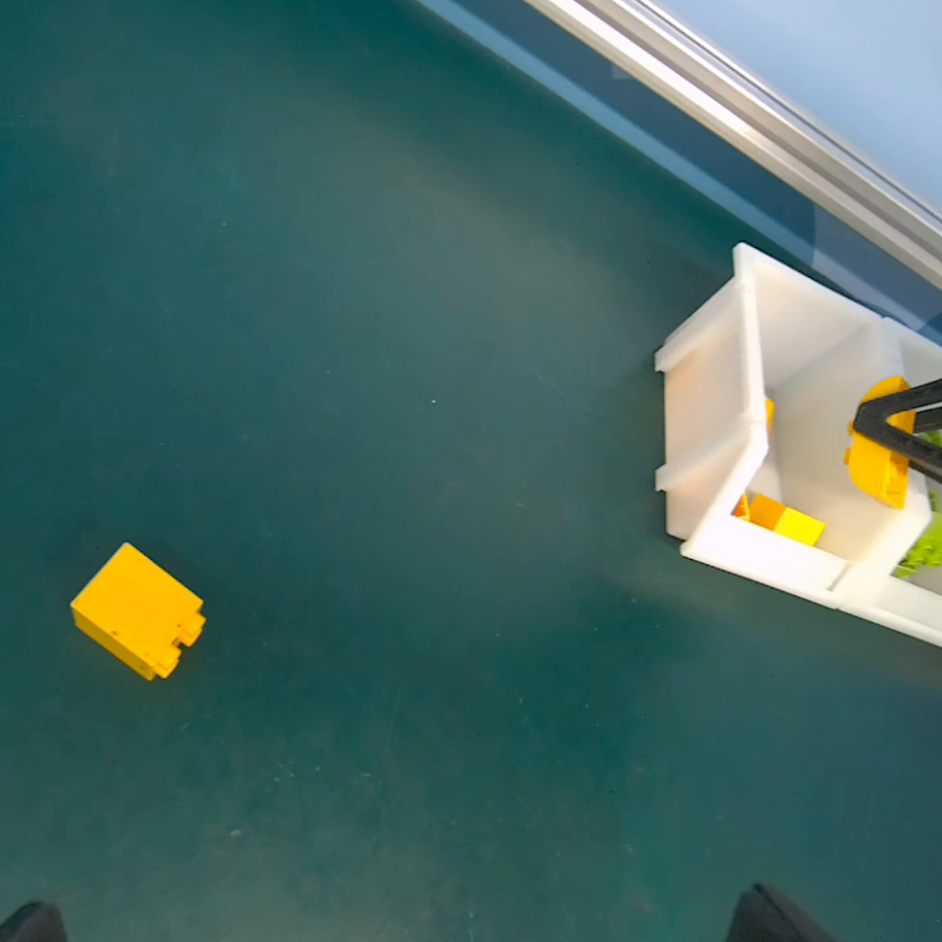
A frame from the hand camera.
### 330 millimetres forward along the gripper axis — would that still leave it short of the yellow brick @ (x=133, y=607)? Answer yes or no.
No.

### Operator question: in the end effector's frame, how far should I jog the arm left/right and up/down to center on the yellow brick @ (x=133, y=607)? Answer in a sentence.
In the gripper's own frame, pointing the fingers straight at the yellow brick @ (x=133, y=607) calls for a shift of 100 millimetres to the left and 55 millimetres down.

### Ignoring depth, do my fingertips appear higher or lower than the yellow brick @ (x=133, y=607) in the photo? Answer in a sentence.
The fingertips are lower in the photo.

